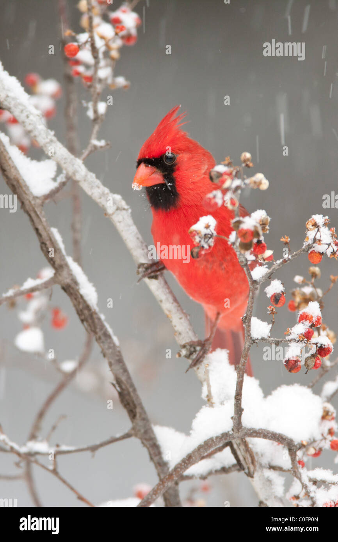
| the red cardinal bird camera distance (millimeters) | 534 |
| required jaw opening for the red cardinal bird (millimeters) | 66 |
